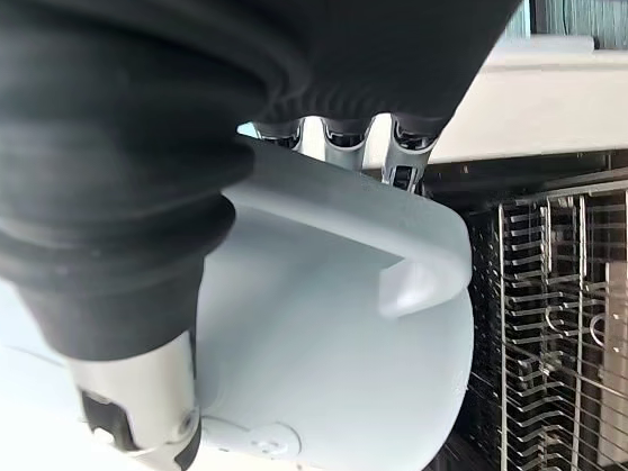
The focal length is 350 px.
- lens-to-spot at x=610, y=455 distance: 476 millimetres
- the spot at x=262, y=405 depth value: 105 millimetres
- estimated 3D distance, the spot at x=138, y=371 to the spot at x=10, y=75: 49 millimetres
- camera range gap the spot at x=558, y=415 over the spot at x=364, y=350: 362 millimetres
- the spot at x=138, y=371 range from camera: 63 millimetres
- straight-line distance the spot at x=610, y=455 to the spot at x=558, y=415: 108 millimetres
